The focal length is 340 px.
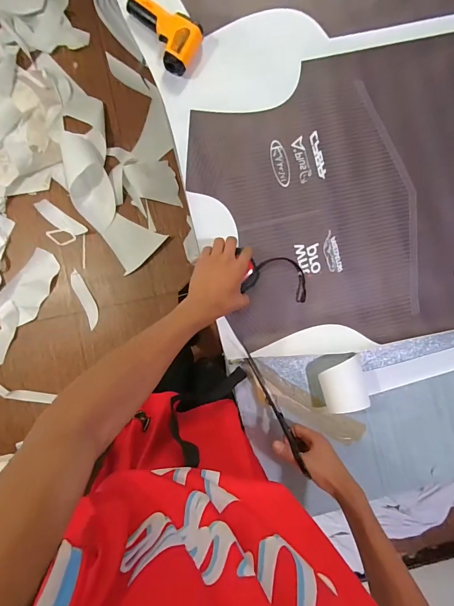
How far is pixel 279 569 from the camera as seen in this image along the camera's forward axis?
257mm

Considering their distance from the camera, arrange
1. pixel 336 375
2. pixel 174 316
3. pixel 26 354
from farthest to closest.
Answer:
pixel 26 354 > pixel 336 375 > pixel 174 316

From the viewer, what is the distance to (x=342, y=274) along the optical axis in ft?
2.079

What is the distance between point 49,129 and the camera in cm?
132.0

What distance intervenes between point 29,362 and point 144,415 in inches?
38.37

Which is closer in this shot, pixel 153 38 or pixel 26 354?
pixel 153 38

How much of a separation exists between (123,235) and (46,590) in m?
1.238

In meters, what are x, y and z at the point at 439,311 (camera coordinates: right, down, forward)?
(0.395, 0.017, 0.631)

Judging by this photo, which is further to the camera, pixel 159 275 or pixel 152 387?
pixel 159 275

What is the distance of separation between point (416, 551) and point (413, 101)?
5.090 feet

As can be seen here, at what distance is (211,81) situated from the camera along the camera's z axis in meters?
0.641

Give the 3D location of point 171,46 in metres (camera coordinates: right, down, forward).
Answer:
(-0.095, -0.443, 0.600)

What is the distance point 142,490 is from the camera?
326mm

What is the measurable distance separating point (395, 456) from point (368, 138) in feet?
1.932

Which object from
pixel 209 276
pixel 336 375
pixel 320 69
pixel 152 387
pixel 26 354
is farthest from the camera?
pixel 26 354

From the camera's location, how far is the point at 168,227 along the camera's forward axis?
1309 millimetres

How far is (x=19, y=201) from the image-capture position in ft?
4.330

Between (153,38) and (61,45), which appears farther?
(61,45)

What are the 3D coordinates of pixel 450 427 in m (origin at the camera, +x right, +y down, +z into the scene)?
(0.412, 0.230, 0.622)

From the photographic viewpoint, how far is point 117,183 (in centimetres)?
131.1

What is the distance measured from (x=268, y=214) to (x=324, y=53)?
1.039ft

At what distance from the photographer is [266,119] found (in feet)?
2.114

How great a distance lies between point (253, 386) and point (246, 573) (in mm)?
382
